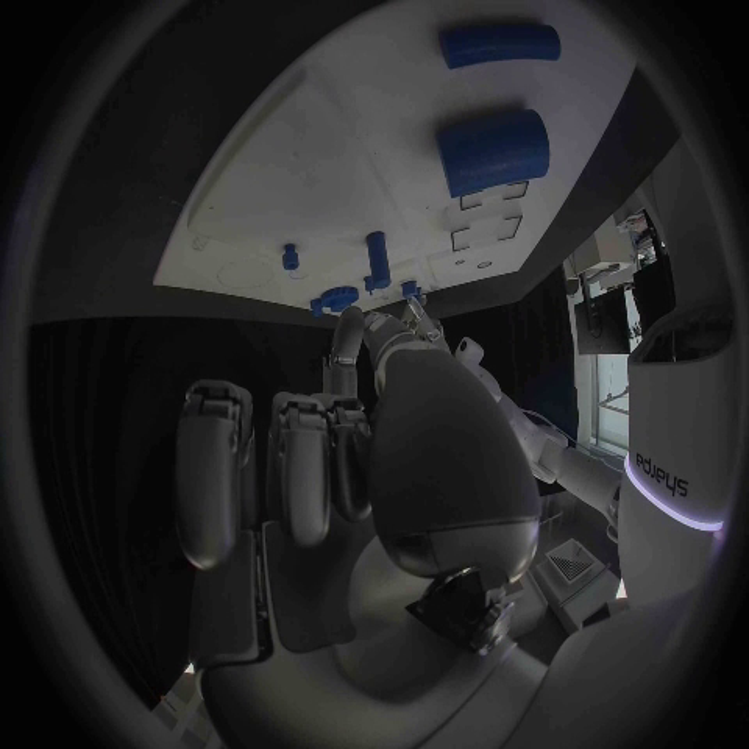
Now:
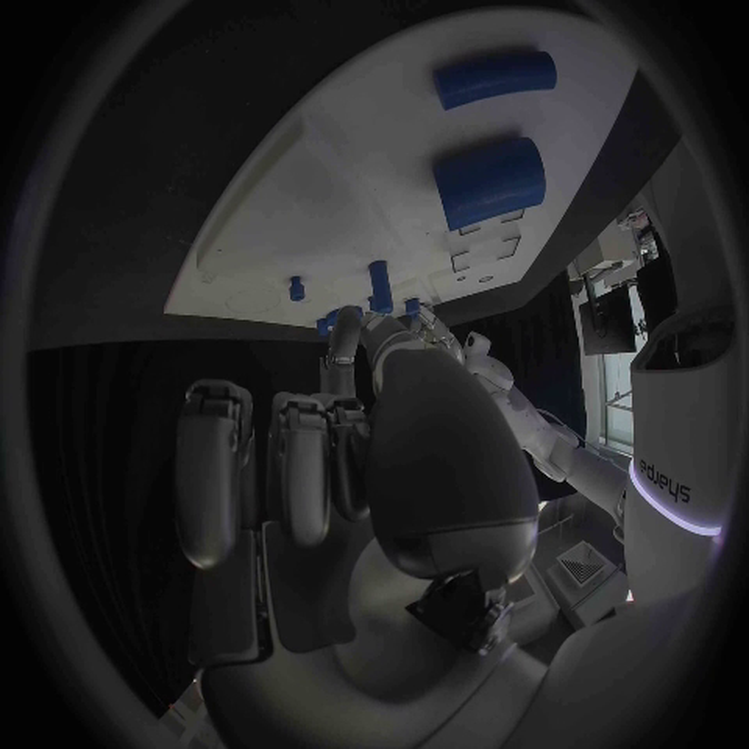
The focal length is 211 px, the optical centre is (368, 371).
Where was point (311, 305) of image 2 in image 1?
[305, 282]
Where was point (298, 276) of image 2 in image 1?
[293, 244]
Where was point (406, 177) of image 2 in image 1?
[408, 142]
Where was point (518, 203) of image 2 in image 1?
[523, 173]
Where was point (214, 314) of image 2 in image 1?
[205, 288]
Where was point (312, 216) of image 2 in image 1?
[310, 174]
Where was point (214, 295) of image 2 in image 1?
[205, 266]
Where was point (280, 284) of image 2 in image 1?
[273, 253]
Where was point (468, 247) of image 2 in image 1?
[469, 223]
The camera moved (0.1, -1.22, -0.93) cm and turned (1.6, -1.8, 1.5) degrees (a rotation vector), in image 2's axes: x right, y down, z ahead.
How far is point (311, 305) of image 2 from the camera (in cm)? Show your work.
Match in image 1: (305, 282)
Lens distortion: too large to triangulate
Depth by eye: about 27.3 cm
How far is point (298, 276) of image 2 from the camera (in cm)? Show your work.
Match in image 1: (293, 244)
Lens distortion: too large to triangulate
Depth by eye: about 16.6 cm
